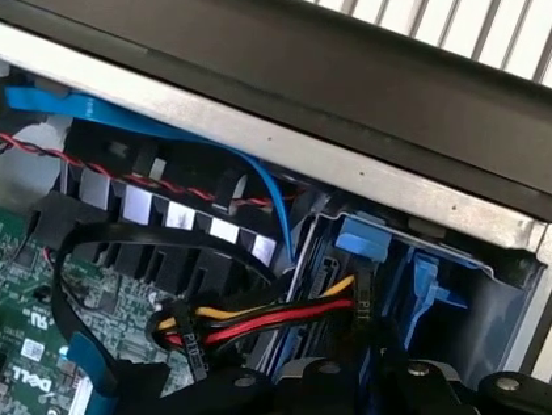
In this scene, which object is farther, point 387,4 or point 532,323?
point 387,4

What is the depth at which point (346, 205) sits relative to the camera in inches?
6.73

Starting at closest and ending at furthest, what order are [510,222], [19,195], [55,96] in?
[510,222] < [55,96] < [19,195]

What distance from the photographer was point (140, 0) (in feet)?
0.503

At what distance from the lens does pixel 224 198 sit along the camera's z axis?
0.715 feet

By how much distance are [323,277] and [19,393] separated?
0.268 meters

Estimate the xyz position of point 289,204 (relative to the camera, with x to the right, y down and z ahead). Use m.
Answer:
(0.006, -0.001, 0.218)

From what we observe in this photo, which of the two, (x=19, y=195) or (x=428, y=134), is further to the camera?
(x=19, y=195)

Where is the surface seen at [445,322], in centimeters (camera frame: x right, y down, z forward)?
(7.0, 4.7, 20.8)

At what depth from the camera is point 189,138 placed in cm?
18.1

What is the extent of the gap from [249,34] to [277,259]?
106mm

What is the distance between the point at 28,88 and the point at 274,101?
89 millimetres

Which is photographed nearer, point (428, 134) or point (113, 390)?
point (113, 390)

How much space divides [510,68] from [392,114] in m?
0.201

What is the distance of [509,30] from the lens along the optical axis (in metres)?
0.299

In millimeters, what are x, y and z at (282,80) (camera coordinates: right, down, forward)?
(2, -37, 148)

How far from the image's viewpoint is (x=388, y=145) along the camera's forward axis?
0.146 meters

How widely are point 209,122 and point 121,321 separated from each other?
21.4 centimetres

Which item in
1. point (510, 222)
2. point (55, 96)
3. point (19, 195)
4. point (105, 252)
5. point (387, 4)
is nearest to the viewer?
point (510, 222)

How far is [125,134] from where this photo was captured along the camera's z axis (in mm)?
230

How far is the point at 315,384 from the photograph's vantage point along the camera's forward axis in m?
0.100

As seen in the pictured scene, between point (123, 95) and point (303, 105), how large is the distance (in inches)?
2.15

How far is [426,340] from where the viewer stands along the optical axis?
0.212 metres
